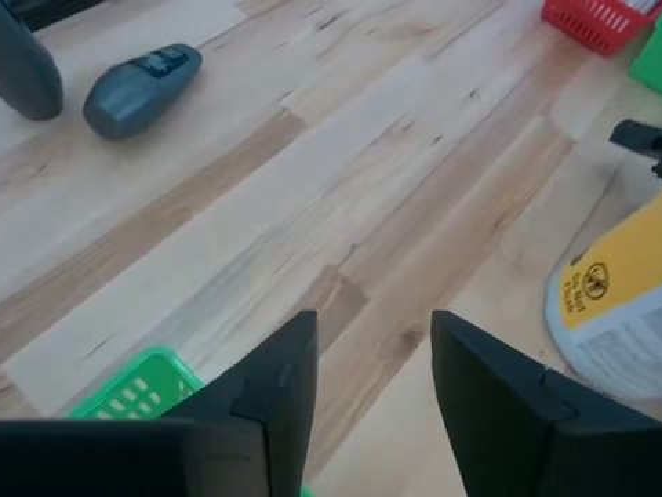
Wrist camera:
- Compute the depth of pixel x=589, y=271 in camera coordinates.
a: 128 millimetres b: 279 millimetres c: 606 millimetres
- b
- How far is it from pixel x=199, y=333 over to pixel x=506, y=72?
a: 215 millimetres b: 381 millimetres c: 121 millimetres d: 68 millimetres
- b
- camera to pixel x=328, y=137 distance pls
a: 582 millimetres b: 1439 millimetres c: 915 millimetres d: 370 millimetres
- d
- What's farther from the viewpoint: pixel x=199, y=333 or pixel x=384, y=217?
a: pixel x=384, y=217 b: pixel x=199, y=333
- a
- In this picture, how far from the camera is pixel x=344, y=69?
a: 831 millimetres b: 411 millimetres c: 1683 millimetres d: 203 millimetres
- b
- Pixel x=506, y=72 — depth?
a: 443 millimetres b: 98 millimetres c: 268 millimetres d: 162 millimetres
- a
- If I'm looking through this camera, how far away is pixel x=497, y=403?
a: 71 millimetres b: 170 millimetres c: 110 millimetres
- a
